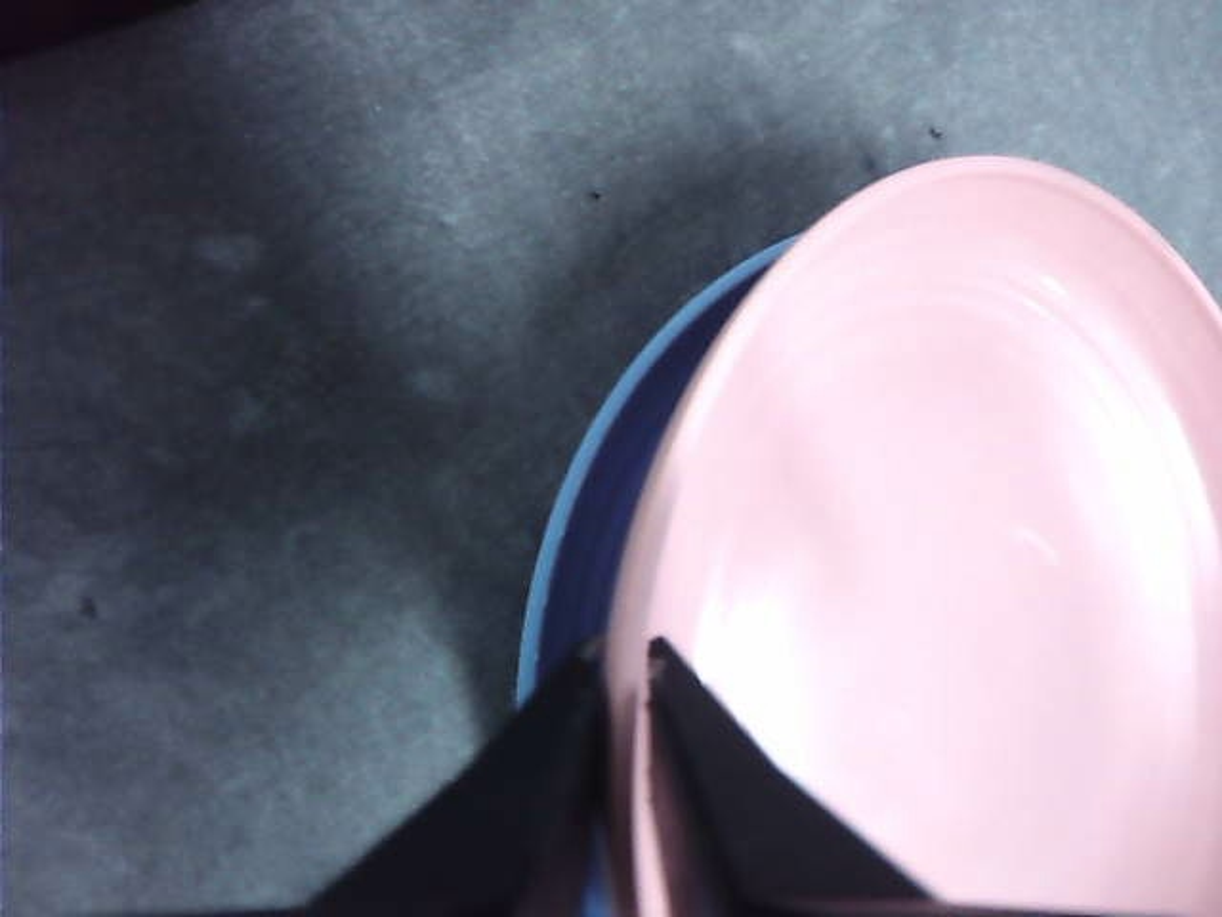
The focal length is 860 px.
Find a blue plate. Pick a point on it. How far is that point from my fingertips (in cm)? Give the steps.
Where the fingertips would meet: at (632, 667), depth: about 12.3 cm
Blue plate: at (594, 516), depth: about 16.5 cm
Ahead = object depth - fingertip depth = 16.5 - 12.3 = 4.2 cm
Right of the fingertips: about -0.7 cm
Down from the fingertips: about -1.9 cm
Distance = sqrt(ahead^2 + right^2 + down^2) = sqrt(4.2^2 + (-0.7)^2 + (-1.9)^2) = 4.7 cm
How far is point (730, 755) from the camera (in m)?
0.089
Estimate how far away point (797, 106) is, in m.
0.213
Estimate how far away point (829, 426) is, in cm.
15.1
